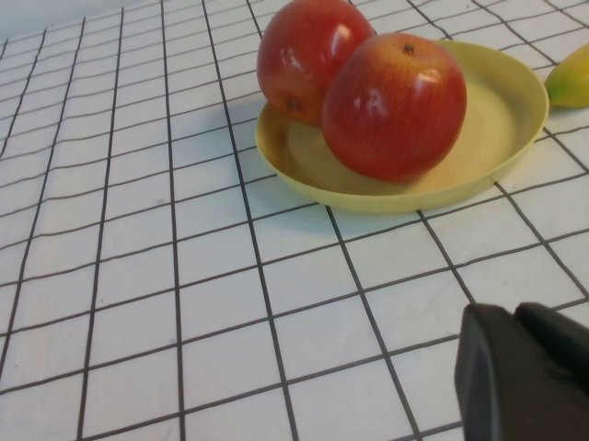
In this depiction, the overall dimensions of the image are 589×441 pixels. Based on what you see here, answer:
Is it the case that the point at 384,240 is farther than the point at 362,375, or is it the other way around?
the point at 384,240

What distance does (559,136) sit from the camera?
342 mm

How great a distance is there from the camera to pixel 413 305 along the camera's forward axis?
0.27 m

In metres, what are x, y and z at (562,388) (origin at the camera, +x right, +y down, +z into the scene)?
(0.038, 0.023, 0.078)

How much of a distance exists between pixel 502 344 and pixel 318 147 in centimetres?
29.7

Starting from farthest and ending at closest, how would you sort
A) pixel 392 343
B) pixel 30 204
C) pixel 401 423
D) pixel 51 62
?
pixel 51 62, pixel 30 204, pixel 392 343, pixel 401 423

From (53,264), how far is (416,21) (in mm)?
360

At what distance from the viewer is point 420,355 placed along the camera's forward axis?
25.2 centimetres

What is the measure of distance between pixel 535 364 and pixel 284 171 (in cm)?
28.6

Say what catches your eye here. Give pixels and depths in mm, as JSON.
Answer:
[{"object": "apples", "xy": [396, 105], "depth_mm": 287}, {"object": "yellow plate", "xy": [497, 110], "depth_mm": 365}]

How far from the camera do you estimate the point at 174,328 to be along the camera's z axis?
11.48 inches

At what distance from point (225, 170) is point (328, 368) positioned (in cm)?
17.8

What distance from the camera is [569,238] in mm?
284

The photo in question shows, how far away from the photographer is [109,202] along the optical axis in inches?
15.17

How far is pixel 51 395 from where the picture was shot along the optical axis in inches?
10.86

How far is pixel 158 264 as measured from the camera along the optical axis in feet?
1.08

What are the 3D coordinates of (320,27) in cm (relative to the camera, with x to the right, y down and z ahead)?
(1.8, -12.0, 33.1)

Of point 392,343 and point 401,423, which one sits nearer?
point 401,423
